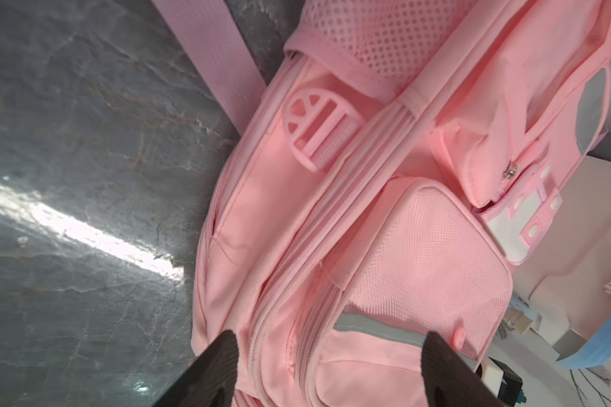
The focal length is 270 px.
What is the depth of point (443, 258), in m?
0.178
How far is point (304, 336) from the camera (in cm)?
14.8
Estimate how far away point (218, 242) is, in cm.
13.7
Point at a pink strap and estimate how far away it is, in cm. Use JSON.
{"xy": [200, 33], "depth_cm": 12.0}
